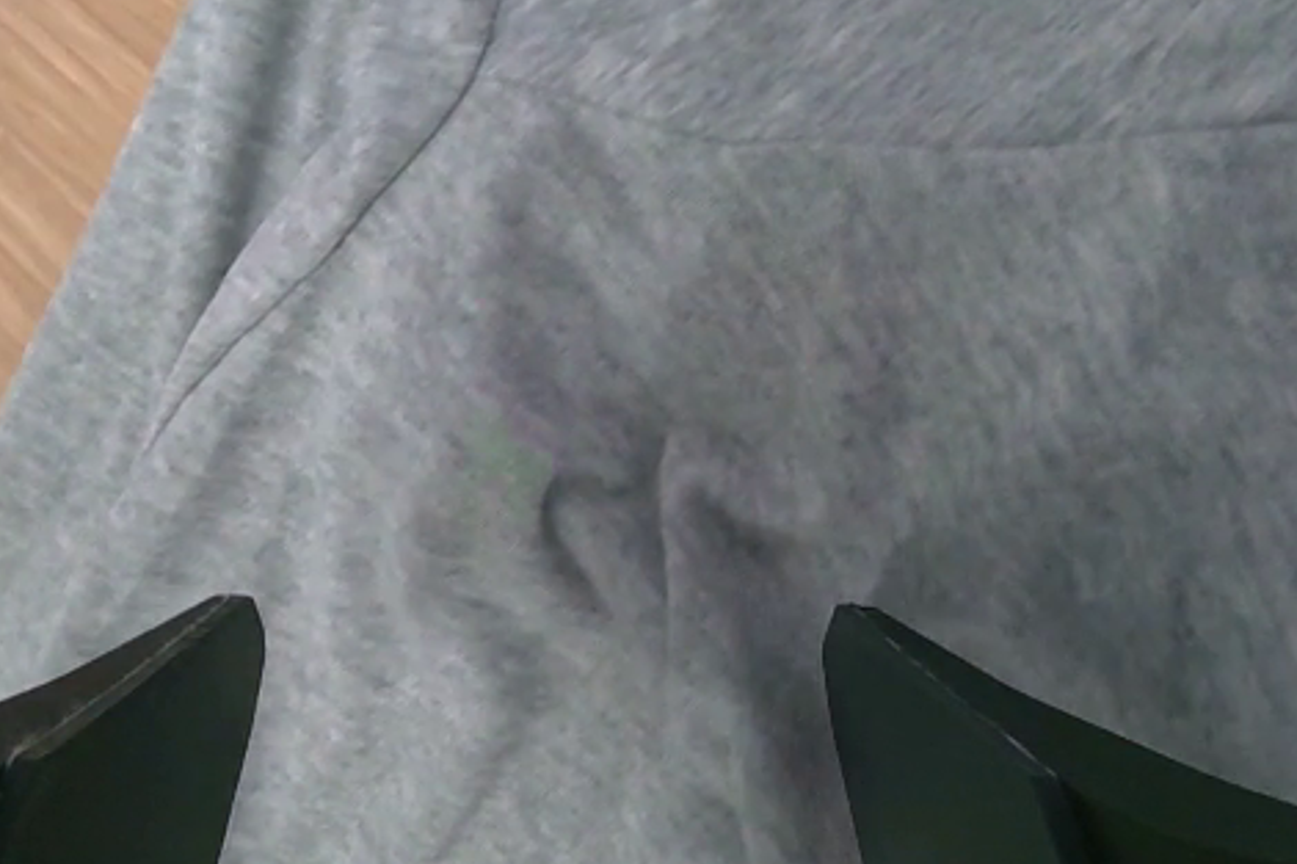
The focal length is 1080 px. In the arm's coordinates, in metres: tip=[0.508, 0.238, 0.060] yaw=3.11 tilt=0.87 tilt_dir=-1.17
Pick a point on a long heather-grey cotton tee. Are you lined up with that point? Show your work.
Long heather-grey cotton tee: pixel (641, 249)
Going straight down, the gripper lands at: (637, 583)
Gap right in the picture ≈ 0.001 m
Gap up in the picture ≈ 0.055 m
Picture right, in the arm's axes = (cos(yaw), sin(yaw)) = (cos(3.11), sin(3.11)) = (-1.000, 0.032)
Picture up, in the arm's axes = (-sin(yaw), cos(yaw)) = (-0.032, -1.000)
Move = gap right × picture right + gap up × picture up = 0.001 × (-1.000, 0.032) + 0.055 × (-0.032, -1.000) = (-0.003, -0.055) m
Goal = tip + move = (0.508, 0.238) + (-0.003, -0.055) = (0.505, 0.183) m
Length of the move = √((-0.003)² + (-0.055)²) = 0.055 m
Lined up (within 0.02 m)? 0.055 ≥ 0.02, so no
